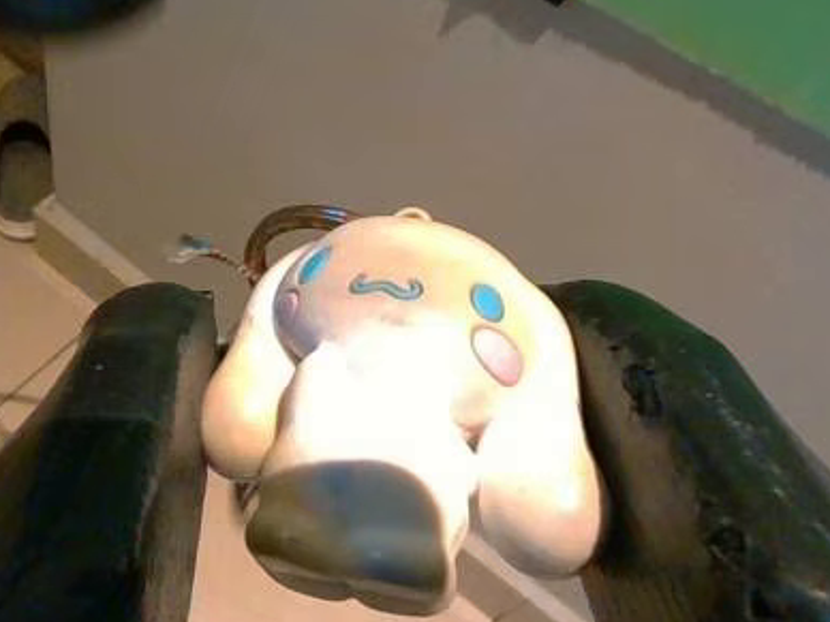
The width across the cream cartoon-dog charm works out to 3.5 cm.
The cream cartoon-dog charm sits 7.7 cm from the camera.
